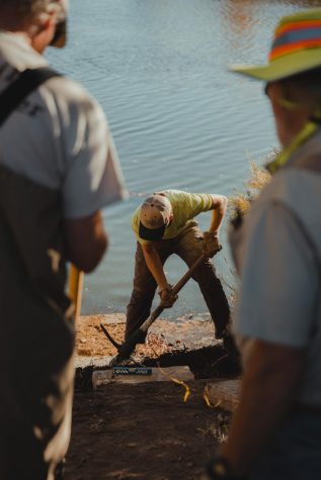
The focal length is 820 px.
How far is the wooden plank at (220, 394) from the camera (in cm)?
493.4
